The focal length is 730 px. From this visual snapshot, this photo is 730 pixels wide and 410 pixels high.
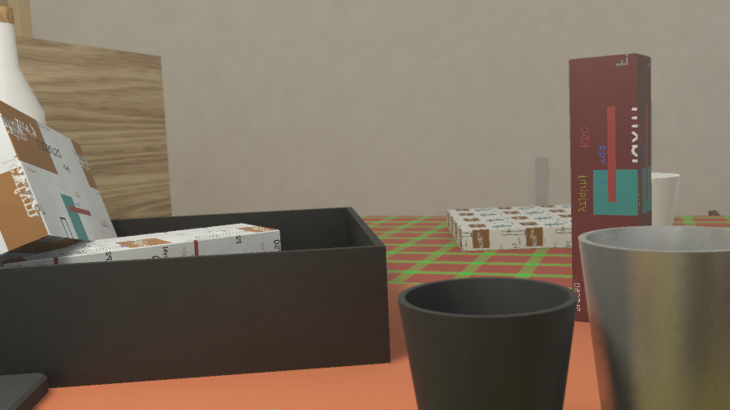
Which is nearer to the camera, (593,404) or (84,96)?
(593,404)

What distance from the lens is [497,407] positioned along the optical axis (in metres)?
0.270

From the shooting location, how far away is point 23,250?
47.5 cm

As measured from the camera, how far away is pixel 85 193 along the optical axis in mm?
599

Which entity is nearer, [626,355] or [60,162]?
[626,355]

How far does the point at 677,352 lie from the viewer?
272 millimetres

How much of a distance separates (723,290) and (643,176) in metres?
0.263

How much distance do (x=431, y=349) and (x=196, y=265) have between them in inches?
8.29

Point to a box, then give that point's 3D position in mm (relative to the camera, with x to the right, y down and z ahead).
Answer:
(609,150), at (172, -39, 512)

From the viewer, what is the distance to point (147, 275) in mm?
440

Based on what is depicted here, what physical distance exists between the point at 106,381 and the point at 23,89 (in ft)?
1.551

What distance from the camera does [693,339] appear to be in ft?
0.884

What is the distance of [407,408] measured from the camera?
1.257ft

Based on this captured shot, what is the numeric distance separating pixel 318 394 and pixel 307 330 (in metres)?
0.053

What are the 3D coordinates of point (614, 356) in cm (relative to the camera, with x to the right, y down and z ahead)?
(9.9, 6.1, 28.9)

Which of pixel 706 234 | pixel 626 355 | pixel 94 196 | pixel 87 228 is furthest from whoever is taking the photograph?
pixel 94 196

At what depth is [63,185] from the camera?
541mm

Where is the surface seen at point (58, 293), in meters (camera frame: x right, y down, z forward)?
(-0.184, 0.053, 0.436)
